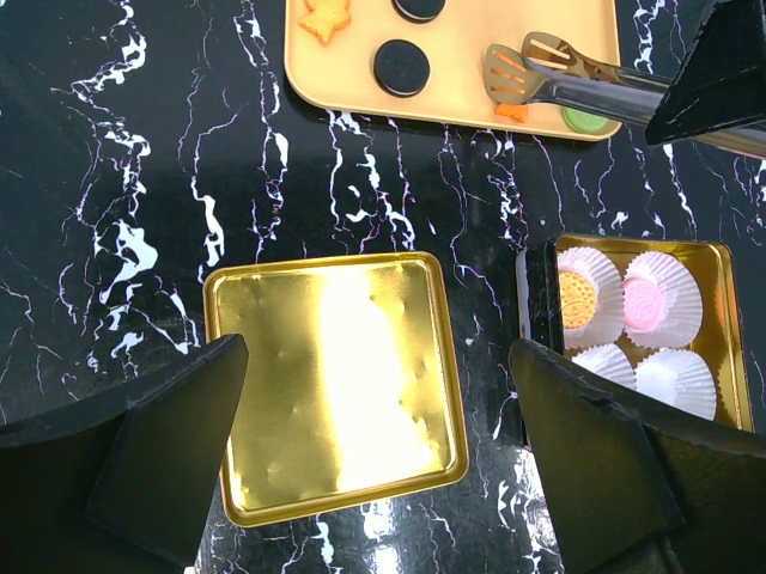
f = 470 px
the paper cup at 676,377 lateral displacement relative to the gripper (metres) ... right by 0.25
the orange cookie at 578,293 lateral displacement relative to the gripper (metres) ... right by 0.16
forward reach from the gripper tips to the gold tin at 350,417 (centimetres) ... 7
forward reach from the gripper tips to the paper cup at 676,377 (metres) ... 0.12
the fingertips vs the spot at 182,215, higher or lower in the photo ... lower
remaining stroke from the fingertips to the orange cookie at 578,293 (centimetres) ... 17
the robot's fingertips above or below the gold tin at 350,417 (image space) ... above
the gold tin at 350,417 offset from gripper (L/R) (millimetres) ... left by 24
